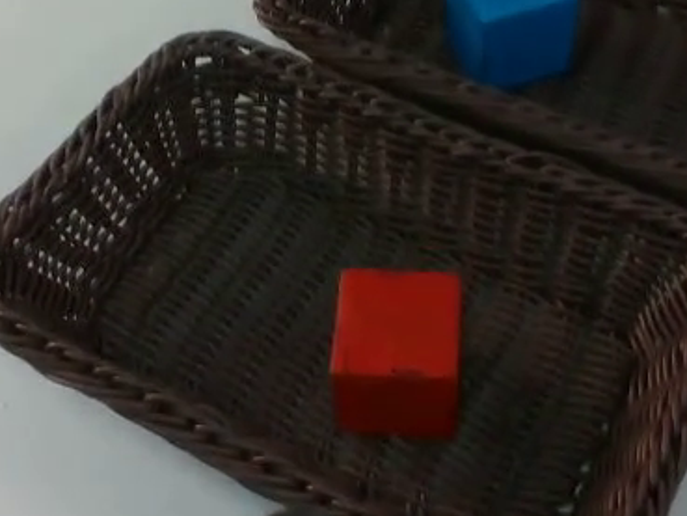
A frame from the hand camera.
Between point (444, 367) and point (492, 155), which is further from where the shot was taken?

point (492, 155)

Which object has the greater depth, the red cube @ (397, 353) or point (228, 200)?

point (228, 200)

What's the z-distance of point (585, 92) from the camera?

approx. 22.9 inches

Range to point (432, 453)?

approx. 18.3 inches

